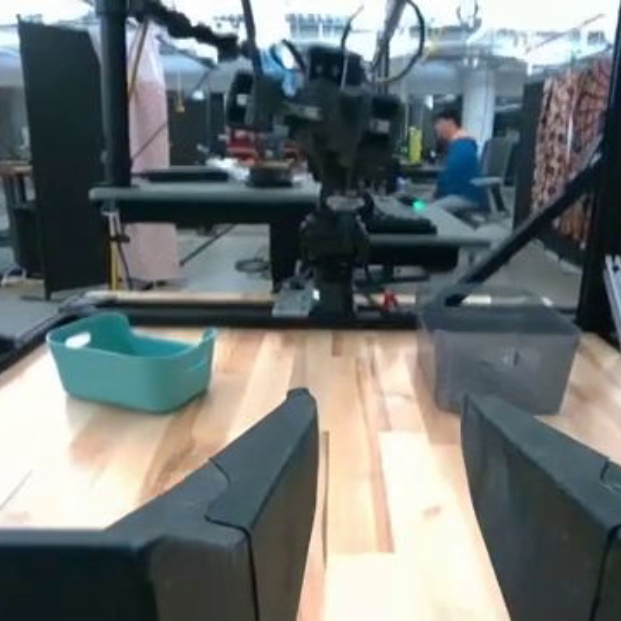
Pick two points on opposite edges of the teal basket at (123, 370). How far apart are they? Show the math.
Actual size ≈ 15.2 cm
Edges: (50, 349), (210, 375)
Apparent size = √((210 − 50)² + (375 − 349)²) = 162 px
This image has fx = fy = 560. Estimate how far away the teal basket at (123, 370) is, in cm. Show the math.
Distance from the camera = focal length × actual size ÷ apparent size = 560 × 15.2 ÷ 162 = 52.5 cm
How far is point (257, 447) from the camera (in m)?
0.079
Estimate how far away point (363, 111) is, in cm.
55.5
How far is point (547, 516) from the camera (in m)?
0.071
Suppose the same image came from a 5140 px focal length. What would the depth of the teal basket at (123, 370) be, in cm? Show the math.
Distance from the camera = focal length × actual size ÷ apparent size = 5140 × 15.2 ÷ 162 = 482.3 cm
